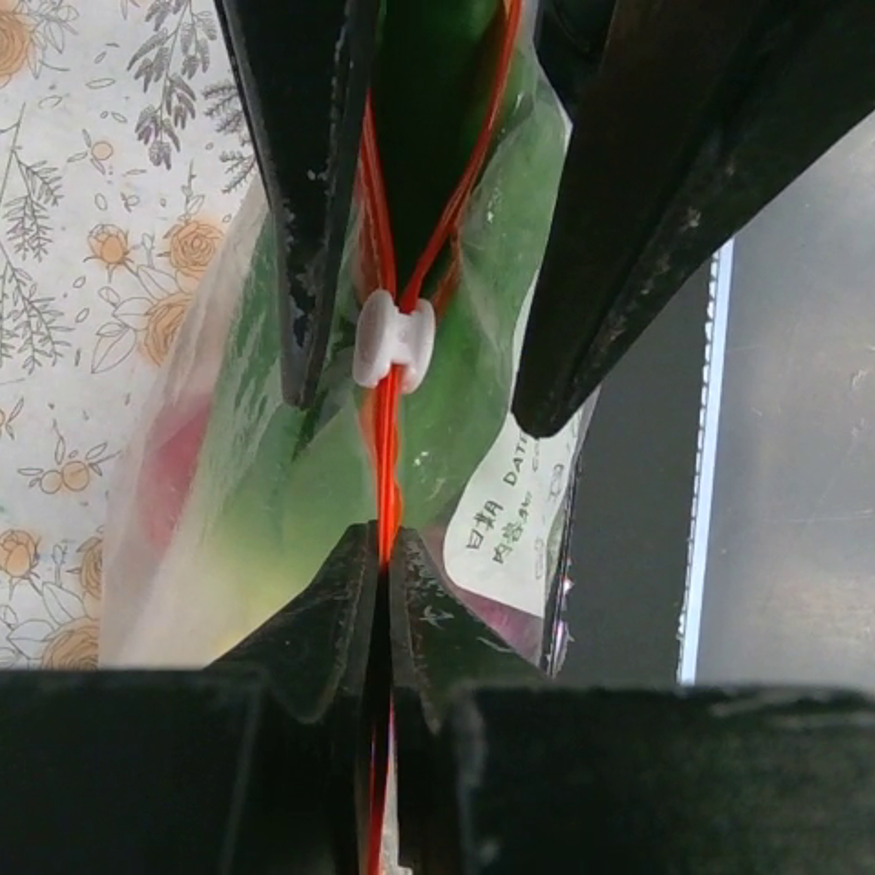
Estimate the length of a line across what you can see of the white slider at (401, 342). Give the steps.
True span ≈ 1.3 cm
Opposite edges: (355, 335), (433, 347)
Span in the image = √((433 - 355)² + (347 - 335)²) = 79 px
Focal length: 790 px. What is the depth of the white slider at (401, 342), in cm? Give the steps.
Distance = focal length · true span / span in the image = 790 · 1.3 / 79 = 13.0 cm
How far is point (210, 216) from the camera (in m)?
0.36
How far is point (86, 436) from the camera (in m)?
0.33
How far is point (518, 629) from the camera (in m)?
0.19
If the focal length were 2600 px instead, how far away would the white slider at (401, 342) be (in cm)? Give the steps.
Distance = focal length · true span / span in the image = 2600 · 1.3 / 79 = 42.8 cm
